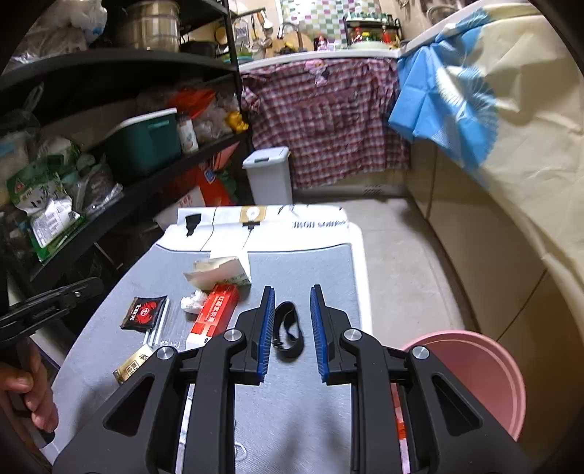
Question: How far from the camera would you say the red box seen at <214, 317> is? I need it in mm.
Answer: 266 millimetres

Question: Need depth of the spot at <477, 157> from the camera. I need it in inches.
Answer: 12.2 inches

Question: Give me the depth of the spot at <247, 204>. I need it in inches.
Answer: 46.0 inches

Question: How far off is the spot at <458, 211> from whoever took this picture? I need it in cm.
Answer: 53.8 centimetres

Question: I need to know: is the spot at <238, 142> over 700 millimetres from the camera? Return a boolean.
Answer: true

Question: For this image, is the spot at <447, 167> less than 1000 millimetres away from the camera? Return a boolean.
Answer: true

